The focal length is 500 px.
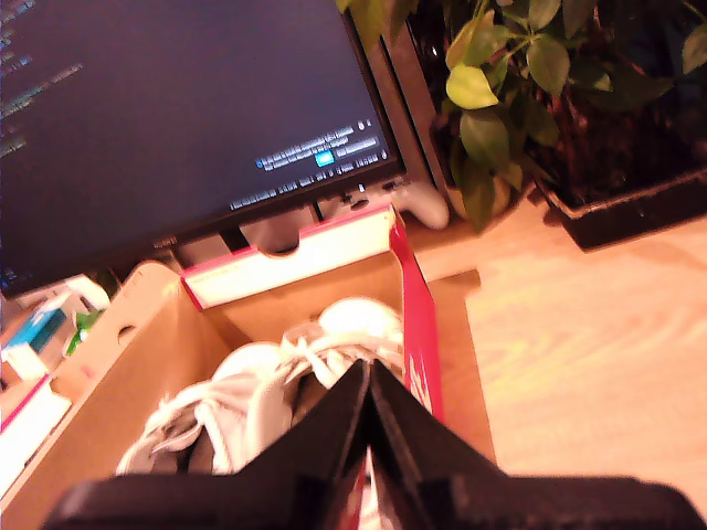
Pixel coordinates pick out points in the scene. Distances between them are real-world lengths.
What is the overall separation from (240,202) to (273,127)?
88 mm

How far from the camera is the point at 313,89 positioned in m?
0.433

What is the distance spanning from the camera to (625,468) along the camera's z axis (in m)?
0.266

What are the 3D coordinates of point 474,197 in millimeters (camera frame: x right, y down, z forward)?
(116, -69, 511)

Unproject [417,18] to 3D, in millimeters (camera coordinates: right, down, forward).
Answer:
(55, -241, 493)

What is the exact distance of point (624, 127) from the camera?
1.478 feet

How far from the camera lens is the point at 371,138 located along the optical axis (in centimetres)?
44.1

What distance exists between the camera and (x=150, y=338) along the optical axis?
407 mm

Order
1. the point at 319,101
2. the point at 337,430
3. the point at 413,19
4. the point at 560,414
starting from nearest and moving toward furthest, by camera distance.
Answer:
the point at 337,430 < the point at 560,414 < the point at 319,101 < the point at 413,19

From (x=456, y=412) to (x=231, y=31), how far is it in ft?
1.167

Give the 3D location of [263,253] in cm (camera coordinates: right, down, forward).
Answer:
(-8.3, -1.0, 43.1)

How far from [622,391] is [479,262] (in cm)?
20.2

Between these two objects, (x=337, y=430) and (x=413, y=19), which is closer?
(x=337, y=430)

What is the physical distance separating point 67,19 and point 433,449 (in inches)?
20.73

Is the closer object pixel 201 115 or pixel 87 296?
pixel 201 115

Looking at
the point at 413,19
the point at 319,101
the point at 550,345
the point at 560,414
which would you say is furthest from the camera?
the point at 413,19

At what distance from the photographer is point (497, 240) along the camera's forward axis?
0.506 m

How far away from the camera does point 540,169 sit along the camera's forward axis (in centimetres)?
44.0

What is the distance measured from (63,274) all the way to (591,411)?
58.7 centimetres

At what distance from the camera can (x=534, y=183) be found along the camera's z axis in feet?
1.876

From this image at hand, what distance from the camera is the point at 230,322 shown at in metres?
0.482

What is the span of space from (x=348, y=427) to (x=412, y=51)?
0.485 m

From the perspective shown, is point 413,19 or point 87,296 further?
point 87,296
